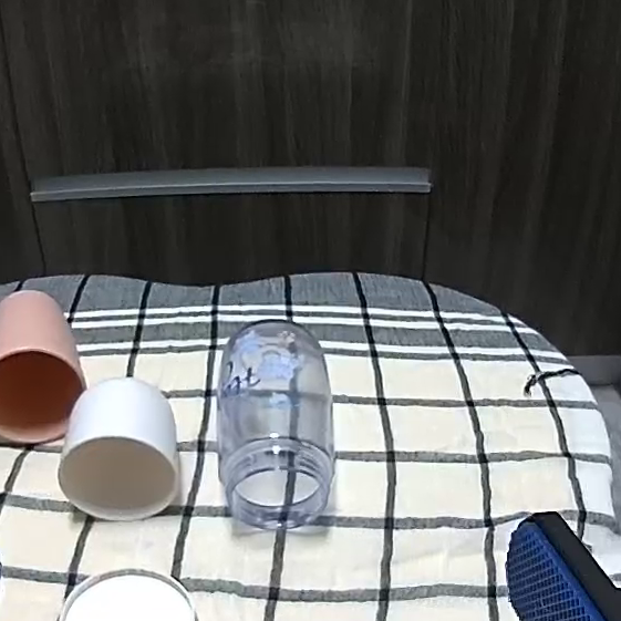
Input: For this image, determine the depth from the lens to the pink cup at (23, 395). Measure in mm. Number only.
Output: 447
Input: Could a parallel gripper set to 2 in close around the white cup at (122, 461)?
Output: nope
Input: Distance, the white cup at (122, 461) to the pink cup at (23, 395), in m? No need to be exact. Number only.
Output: 0.12
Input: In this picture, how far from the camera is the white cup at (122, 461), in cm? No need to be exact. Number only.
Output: 36
